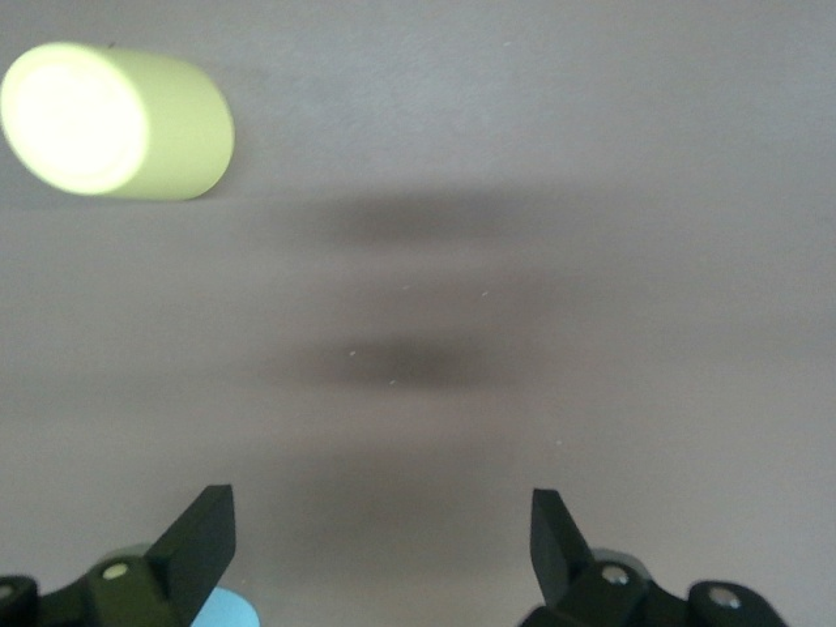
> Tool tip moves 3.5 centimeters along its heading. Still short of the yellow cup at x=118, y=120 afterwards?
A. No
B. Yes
B. Yes
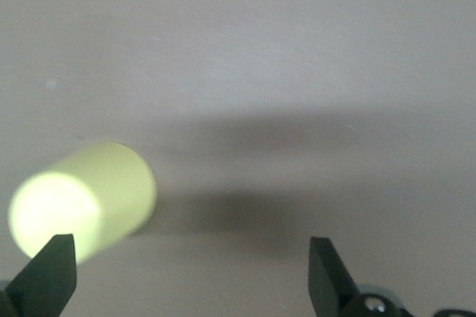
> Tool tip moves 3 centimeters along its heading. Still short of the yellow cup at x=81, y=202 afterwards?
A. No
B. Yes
B. Yes
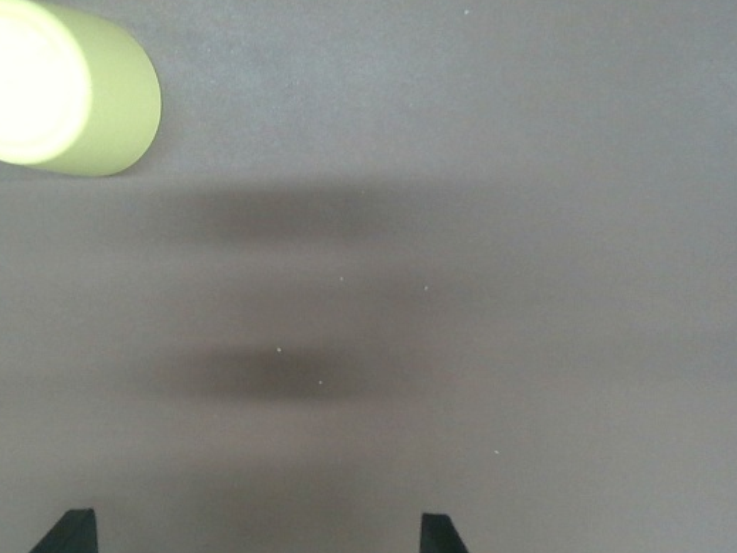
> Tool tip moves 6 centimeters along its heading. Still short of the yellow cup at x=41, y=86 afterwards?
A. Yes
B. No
B. No
